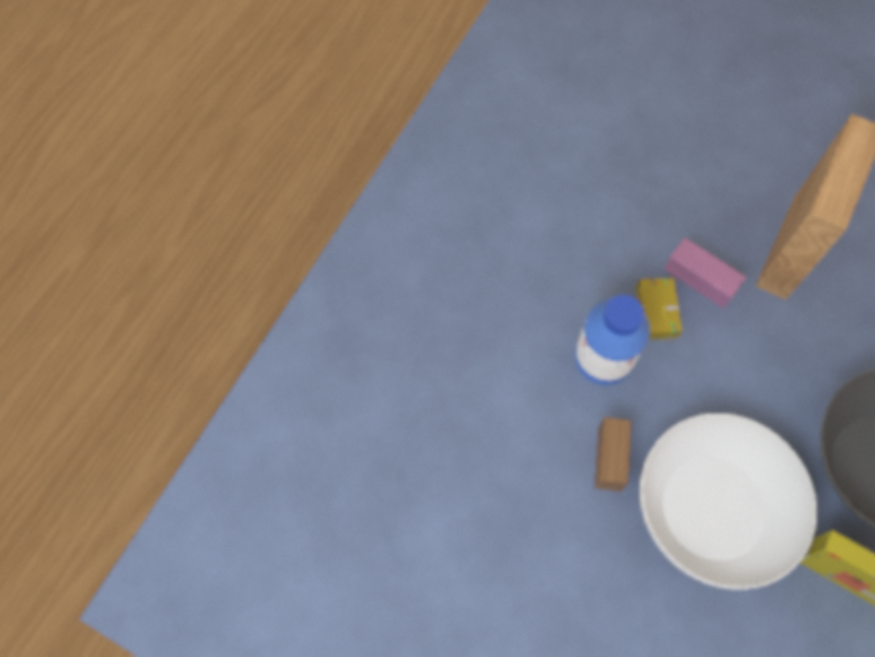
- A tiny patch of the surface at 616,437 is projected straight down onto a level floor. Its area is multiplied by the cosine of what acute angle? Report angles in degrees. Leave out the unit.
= 0
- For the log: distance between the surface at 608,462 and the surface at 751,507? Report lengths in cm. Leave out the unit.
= 12.8
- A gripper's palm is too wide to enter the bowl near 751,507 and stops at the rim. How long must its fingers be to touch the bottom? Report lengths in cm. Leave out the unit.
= 4.2
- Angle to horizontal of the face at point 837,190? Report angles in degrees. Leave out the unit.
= 0
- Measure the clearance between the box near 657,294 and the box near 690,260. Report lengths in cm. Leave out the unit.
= 1.1
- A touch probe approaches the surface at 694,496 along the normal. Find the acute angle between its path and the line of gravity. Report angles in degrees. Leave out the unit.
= 0
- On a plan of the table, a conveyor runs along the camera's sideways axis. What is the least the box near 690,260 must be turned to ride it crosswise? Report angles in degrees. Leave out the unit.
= 50
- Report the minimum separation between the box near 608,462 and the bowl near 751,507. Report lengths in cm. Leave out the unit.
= 1.0
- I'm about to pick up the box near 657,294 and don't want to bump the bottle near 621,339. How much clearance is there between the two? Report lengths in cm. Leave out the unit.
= 1.3
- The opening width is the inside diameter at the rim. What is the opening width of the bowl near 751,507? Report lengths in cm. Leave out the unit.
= 13.3
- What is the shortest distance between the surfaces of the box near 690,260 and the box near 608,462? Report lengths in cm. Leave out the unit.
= 15.0
